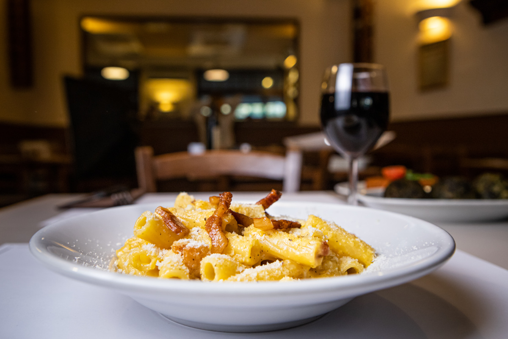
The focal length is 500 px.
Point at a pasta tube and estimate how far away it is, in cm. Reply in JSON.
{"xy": [290, 246], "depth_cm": 32.1}
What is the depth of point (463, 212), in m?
0.56
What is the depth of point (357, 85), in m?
0.59
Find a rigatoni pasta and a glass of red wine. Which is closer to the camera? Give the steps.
Rigatoni pasta: at (238, 243), depth ≈ 33.1 cm
Glass of red wine: at (354, 112), depth ≈ 59.4 cm
Depths: 33.1 < 59.4
Closer: rigatoni pasta
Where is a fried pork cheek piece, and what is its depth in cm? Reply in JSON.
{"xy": [217, 223], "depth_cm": 33.2}
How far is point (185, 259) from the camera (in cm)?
31.0
